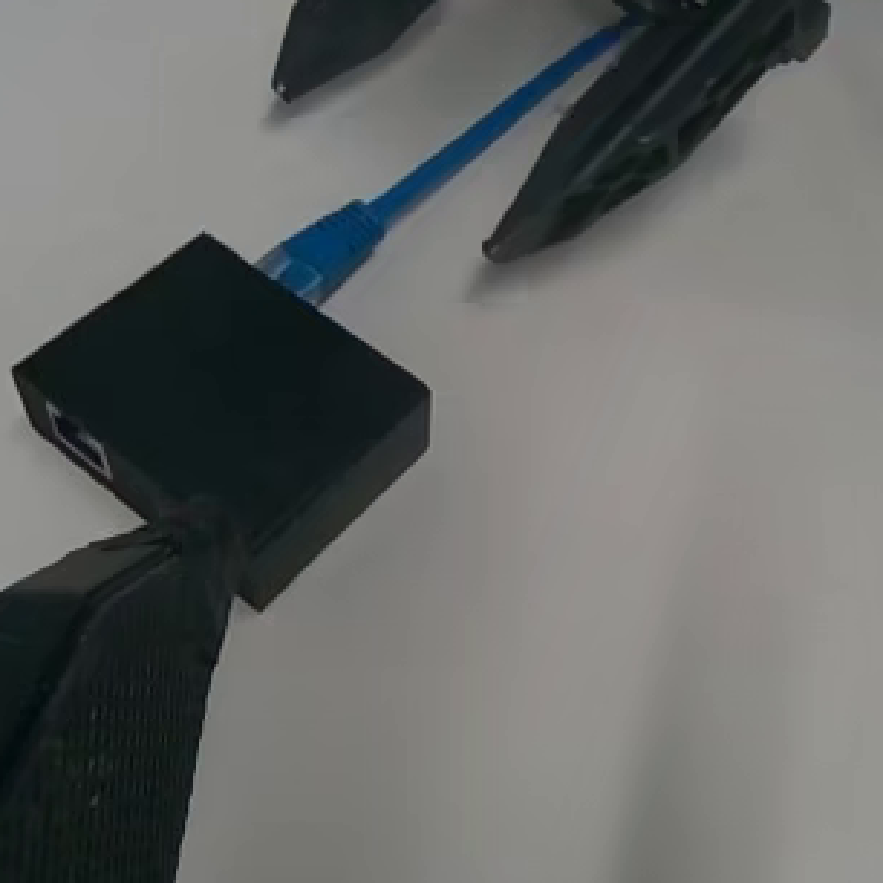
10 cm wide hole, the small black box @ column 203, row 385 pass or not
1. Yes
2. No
1. Yes
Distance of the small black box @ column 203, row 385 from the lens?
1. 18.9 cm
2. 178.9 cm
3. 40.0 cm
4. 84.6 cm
1. 18.9 cm
